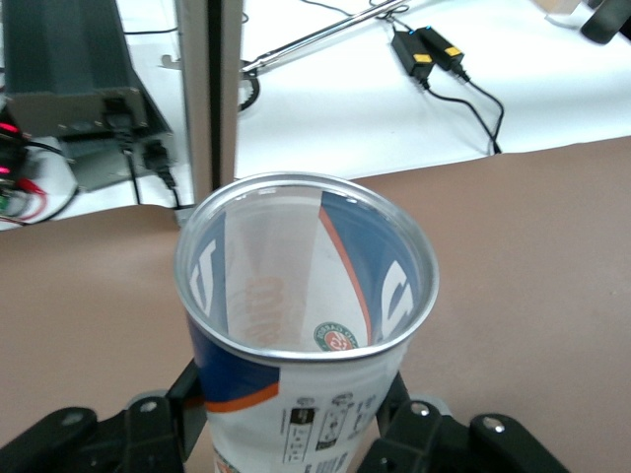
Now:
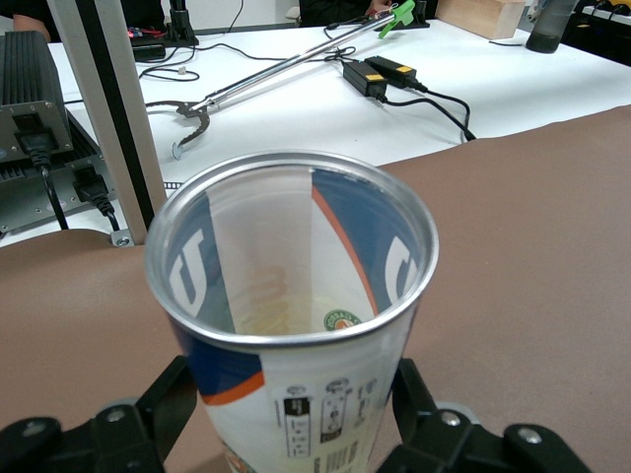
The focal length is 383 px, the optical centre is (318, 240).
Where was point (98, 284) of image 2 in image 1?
[170, 262]
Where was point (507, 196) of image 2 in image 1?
[512, 223]
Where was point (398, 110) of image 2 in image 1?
[437, 102]
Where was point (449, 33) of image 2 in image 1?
out of view
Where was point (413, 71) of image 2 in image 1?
[461, 55]
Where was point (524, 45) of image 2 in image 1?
[578, 29]
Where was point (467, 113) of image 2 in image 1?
[501, 118]
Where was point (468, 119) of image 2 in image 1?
[500, 126]
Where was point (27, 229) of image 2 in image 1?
[99, 188]
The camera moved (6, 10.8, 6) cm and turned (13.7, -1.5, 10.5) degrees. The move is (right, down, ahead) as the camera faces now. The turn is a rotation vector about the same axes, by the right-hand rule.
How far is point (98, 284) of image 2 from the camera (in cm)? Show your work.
Match in image 1: (170, 262)
Lens distortion: small
Corrected for the turn = (170, 262) rotated by (-13.7, 1.5, -10.5) degrees = (189, 383)
Shift in y = 383 − 284 = 99 px
Pixels from centre = 383 − 240 = 143 px
Depth = (focal length × move down − pixels from centre × move ahead) ÷ shift = (383 × 10.8 − 143 × 6) ÷ 99 = (4136.4 − 858) ÷ 99 = 3278.4 ÷ 99 = 33.1 cm
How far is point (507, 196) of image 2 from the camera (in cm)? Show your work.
Match in image 1: (512, 223)
Lens distortion: small
Corrected for the turn = (512, 223) rotated by (-13.7, 1.5, -10.5) degrees = (528, 278)
Shift in y = 278 − 196 = 82 px
Pixels from centre = 278 − 240 = 38 px
Depth = (focal length × move down − pixels from centre × move ahead) ÷ shift = (383 × 10.8 − 38 × 6) ÷ 82 = (4136.4 − 228) ÷ 82 = 3908.4 ÷ 82 = 47.7 cm
